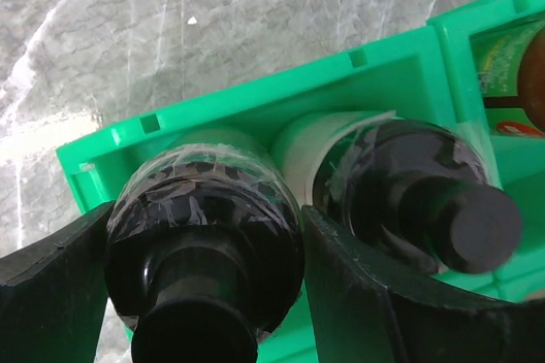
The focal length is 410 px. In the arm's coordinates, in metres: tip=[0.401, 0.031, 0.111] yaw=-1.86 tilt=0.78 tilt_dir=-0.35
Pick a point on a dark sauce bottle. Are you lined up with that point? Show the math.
Dark sauce bottle: at (204, 218)
Where the gripper would land if lowered vertically: (207, 214)
Offset right in the image ~ -0.001 m
Offset up in the image ~ 0.008 m
Image right, in the arm's axes = (cos(yaw), sin(yaw)) = (cos(-1.86), sin(-1.86)) = (-0.285, -0.958)
Image up, in the arm's axes = (-sin(yaw), cos(yaw)) = (0.958, -0.285)
Move = offset right * image right + offset up * image up = -0.001 * (-0.285, -0.958) + 0.008 * (0.958, -0.285) = (0.008, -0.001) m
Goal = tip + move = (0.401, 0.031) + (0.008, -0.001) = (0.409, 0.030) m
Distance to move = sqrt(0.008**2 + (-0.001)**2) = 0.008 m
Lined up (within 0.02 m)? 0.008 < 0.02, so yes
